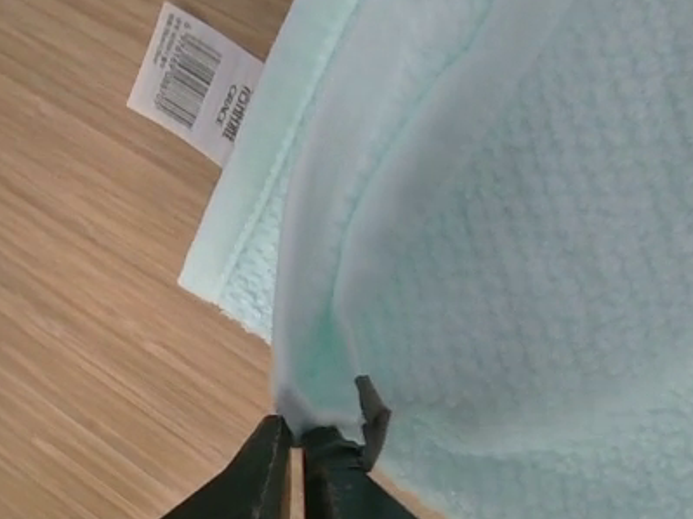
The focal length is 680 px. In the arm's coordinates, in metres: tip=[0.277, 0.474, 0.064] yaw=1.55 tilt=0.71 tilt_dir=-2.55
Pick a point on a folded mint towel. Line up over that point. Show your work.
Folded mint towel: pixel (584, 249)
Spot straight below the gripper: (339, 397)
Gap right in the image ≈ 0.051 m
Gap up in the image ≈ 0.040 m
Image right, in the arm's axes = (cos(yaw), sin(yaw)) = (cos(1.55), sin(1.55)) = (0.021, 1.000)
Image up, in the arm's axes = (-sin(yaw), cos(yaw)) = (-1.000, 0.021)
Move = gap right × image right + gap up × image up = 0.051 × (0.021, 1.000) + 0.040 × (-1.000, 0.021) = (-0.039, 0.052) m
New position = tip + move = (0.277, 0.474) + (-0.039, 0.052) = (0.238, 0.526) m
Length of the move = √((-0.039)² + 0.052²) = 0.065 m
Lined up already (within 0.02 m)? 0.065 ≥ 0.02, so no
